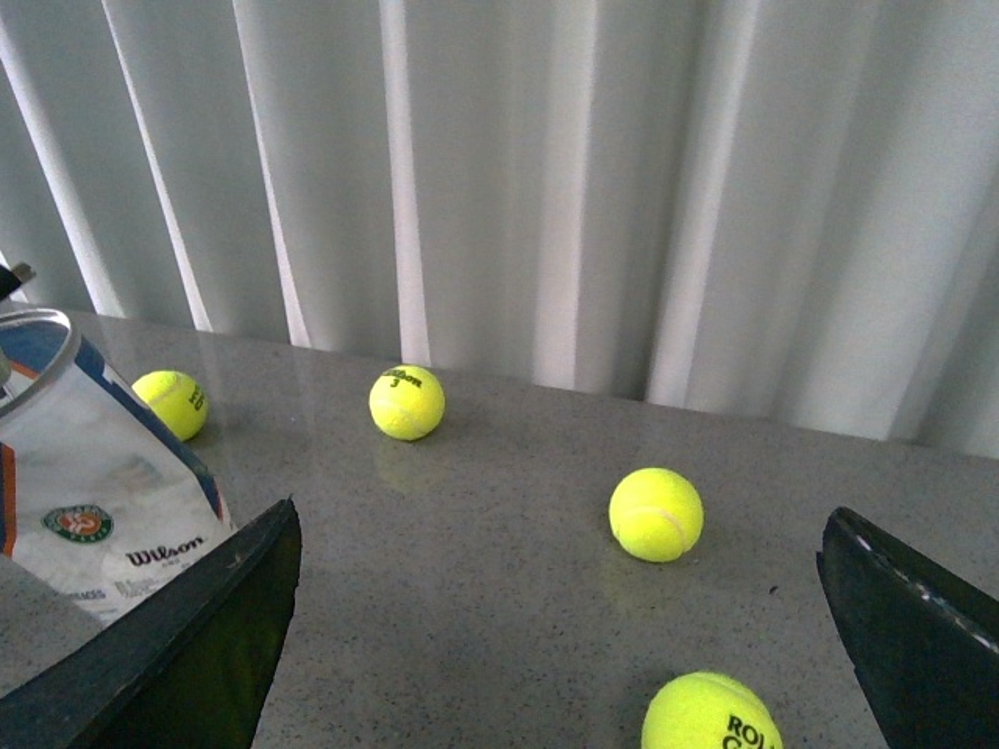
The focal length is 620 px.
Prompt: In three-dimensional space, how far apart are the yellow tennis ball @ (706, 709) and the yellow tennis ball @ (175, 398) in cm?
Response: roughly 47.7 cm

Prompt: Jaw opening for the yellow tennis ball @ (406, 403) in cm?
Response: roughly 6.8 cm

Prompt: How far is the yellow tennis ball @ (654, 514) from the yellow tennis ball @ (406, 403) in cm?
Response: roughly 23.6 cm

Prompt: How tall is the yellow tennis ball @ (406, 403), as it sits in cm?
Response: roughly 6.5 cm

